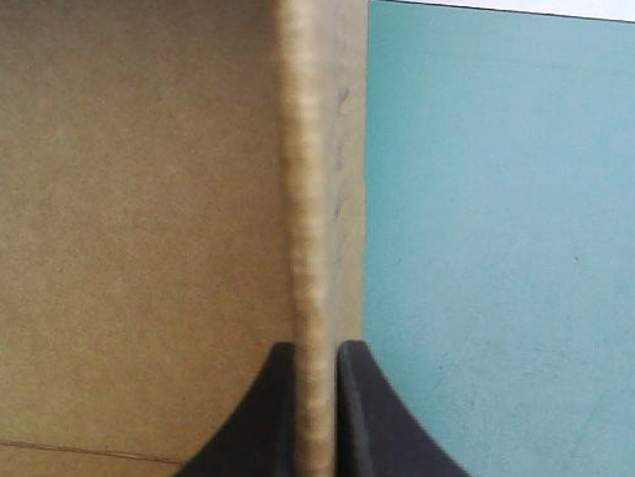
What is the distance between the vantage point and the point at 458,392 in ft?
1.269

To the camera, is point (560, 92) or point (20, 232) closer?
point (20, 232)

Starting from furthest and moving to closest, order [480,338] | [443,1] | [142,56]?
[443,1], [480,338], [142,56]

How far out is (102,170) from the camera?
16.8cm

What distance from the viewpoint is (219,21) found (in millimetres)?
155

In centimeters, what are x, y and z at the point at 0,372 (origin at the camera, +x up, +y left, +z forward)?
(-4.0, 9.5, 18.6)

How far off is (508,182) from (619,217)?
0.075 meters

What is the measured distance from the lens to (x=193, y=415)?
18.2 cm

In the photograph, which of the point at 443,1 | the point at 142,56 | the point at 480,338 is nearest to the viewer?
the point at 142,56

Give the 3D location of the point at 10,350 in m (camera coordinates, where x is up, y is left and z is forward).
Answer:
(-0.033, 0.091, 0.183)

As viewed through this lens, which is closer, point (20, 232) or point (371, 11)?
point (20, 232)

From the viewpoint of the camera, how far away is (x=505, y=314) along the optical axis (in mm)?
402

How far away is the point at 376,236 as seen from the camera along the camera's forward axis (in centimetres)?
43.9

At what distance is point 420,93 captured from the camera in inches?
19.01

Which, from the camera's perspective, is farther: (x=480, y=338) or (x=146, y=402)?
(x=480, y=338)

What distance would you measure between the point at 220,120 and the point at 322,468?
98mm

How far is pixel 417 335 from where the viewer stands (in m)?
0.405

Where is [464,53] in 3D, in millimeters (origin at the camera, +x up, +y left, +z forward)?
(148, -118, 491)

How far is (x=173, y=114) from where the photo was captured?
0.162 m

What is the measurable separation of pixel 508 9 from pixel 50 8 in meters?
0.429

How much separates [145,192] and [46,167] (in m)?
0.028

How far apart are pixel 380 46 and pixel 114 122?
0.384 meters
